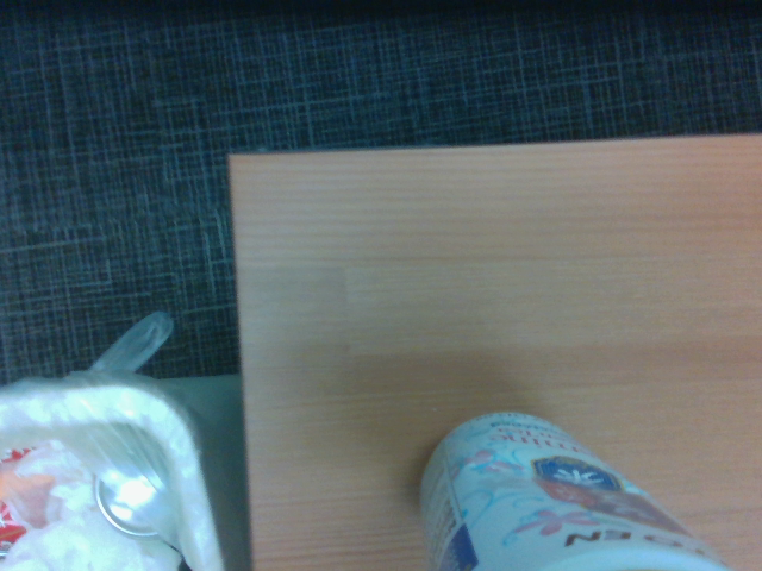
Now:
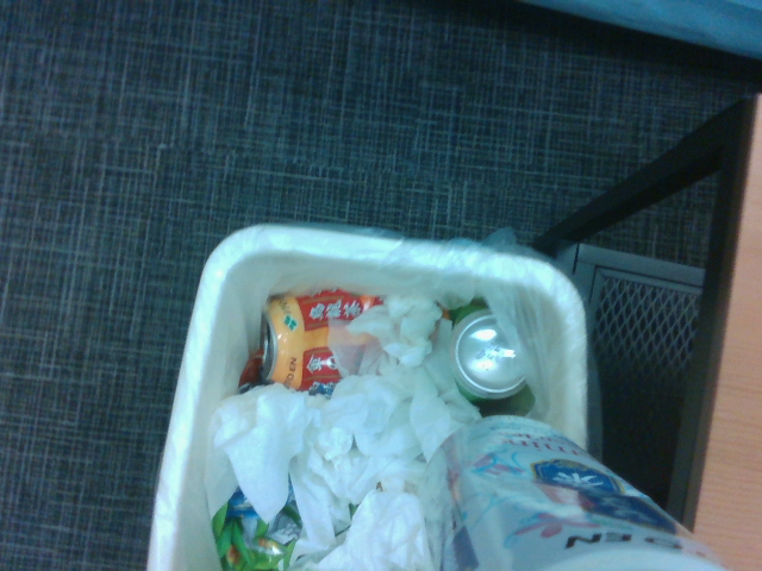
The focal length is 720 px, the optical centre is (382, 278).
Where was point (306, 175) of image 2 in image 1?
[52, 242]
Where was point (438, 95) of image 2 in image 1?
[178, 112]
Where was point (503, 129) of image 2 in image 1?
[260, 131]
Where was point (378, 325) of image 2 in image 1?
[46, 462]
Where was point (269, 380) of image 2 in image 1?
out of view
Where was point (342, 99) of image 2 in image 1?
[70, 144]
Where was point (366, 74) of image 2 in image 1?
[89, 108]
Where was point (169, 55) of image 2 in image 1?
out of view
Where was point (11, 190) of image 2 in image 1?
out of view
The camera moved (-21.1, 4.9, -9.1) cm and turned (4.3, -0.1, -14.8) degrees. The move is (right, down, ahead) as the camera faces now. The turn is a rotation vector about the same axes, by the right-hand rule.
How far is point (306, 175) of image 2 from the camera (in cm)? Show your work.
In image 1: (52, 242)
Lens distortion: small
Without the rotation = (52, 242) rotated by (-4.3, 0.1, 14.8) degrees = (68, 213)
Parallax in x = 68 - 306 = -238 px
Pixels from centre = 68 - 382 = -314 px
Depth = (focal length × move right - pixels from centre × move ahead) / parallax = (720 × (-21.1) - (-314) × (-9.1)) / (-238) = (-15192 - 2857.4) / (-238) = -18049.4 / (-238) = 75.8 cm
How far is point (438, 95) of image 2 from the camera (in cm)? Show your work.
In image 1: (178, 112)
Lens distortion: small
Without the rotation = (178, 112) rotated by (-4.3, 0.1, 14.8) degrees = (224, 122)
Parallax in x = 224 - 438 = -214 px
Pixels from centre = 224 - 382 = -158 px
Depth = (focal length × move right - pixels from centre × move ahead) / parallax = (720 × (-21.1) - (-158) × (-9.1)) / (-214) = (-15192 - 1437.8) / (-214) = -16629.8 / (-214) = 77.7 cm
